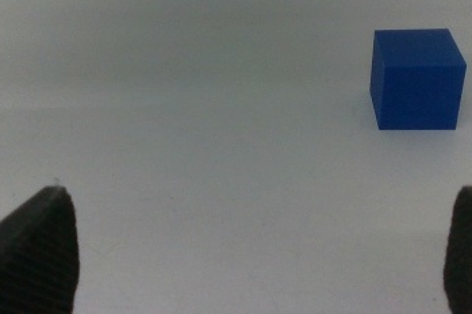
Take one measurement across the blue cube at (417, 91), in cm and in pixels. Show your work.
Actual size ≈ 6.8 cm
Opposite edges: (417, 30), (417, 129)
Size in pixels = 129 - 30 = 99 px
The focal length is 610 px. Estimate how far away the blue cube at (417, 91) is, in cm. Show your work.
Depth = focal length * actual size / size in pixels = 610 * 6.8 / 99 = 41.9 cm
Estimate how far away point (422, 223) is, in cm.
34.4
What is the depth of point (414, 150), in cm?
40.0
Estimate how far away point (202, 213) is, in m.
0.362
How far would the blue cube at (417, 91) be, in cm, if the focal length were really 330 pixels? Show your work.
Depth = focal length * actual size / size in pixels = 330 * 6.8 / 99 = 22.7 cm
